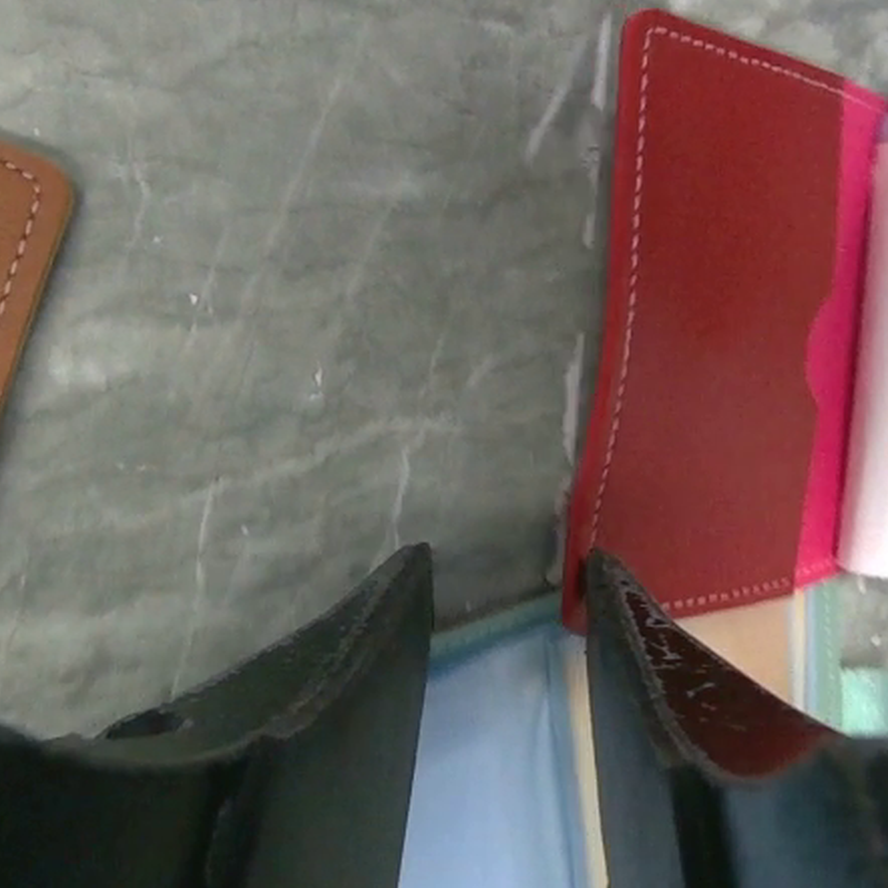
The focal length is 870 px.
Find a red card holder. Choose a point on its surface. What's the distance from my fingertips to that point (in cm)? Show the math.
Where the fingertips would meet: at (508, 565), depth ≈ 14.9 cm
Red card holder: at (708, 473), depth ≈ 17.1 cm
Ahead = object depth - fingertip depth = 17.1 - 14.9 = 2.2 cm
Right of the fingertips ≈ 3.8 cm
Down from the fingertips ≈ -1.6 cm
Distance = √(ahead² + right² + down²) = √(2.2² + 3.8² + (-1.6)²) = 4.7 cm
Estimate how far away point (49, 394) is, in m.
0.13
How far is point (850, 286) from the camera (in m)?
0.18
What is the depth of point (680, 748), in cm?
6.8
